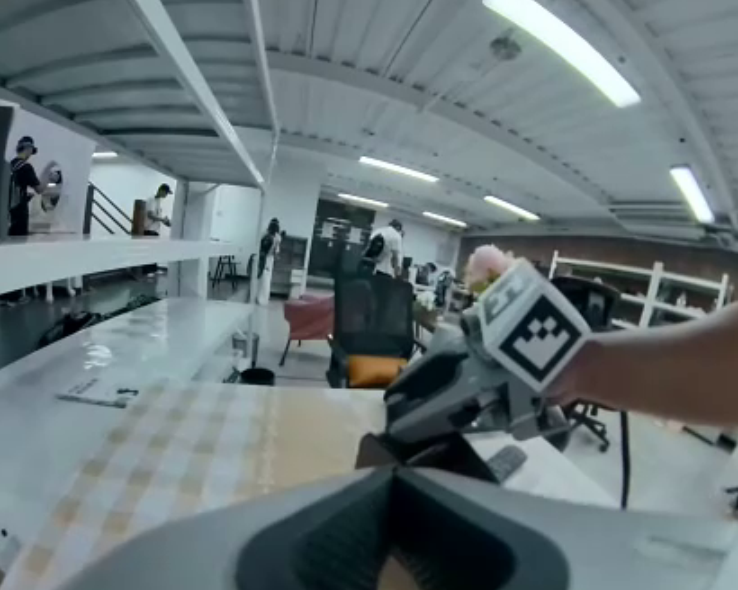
> the point at (x=308, y=306) or the point at (x=375, y=418) nearer to camera
point at (x=375, y=418)
> For this image, determine the depth of the point at (x=465, y=137). Report lengths in centimetres. Number only.
317
> Tell me how far into the scene the point at (x=510, y=306) sits, measured from the camera. Report lengths in centimetres. Number only.
19
> For this image, determine the depth of the point at (x=533, y=186). Report lengths in centimetres. Number only.
386
